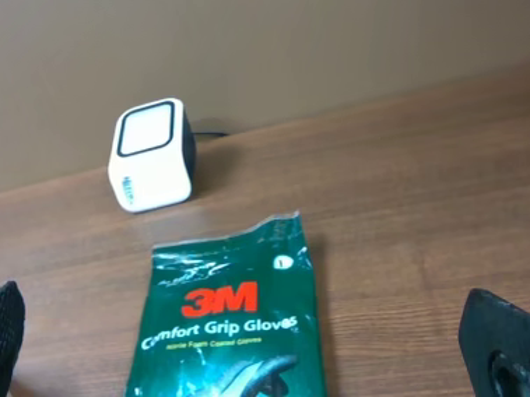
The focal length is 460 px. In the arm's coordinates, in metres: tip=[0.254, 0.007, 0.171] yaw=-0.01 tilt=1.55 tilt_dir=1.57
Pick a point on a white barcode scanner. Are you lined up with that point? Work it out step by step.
White barcode scanner: pixel (148, 155)
Spot straight below the gripper: below the picture
Offset right in the picture ≈ -0.150 m
Offset up in the picture ≈ 0.380 m
Picture right, in the arm's axes = (cos(yaw), sin(yaw)) = (cos(-0.01), sin(-0.01)) = (1.000, -0.010)
Picture up, in the arm's axes = (-sin(yaw), cos(yaw)) = (0.010, 1.000)
Move = offset right * picture right + offset up * picture up = -0.150 * (1.000, -0.010) + 0.380 * (0.010, 1.000) = (-0.146, 0.382) m
Goal = tip + move = (0.254, 0.007) + (-0.146, 0.382) = (0.108, 0.389) m
Length of the move = sqrt((-0.146)^2 + 0.382^2) = 0.409 m
Lined up (within 0.02 m)? 0.409 >= 0.02, so no
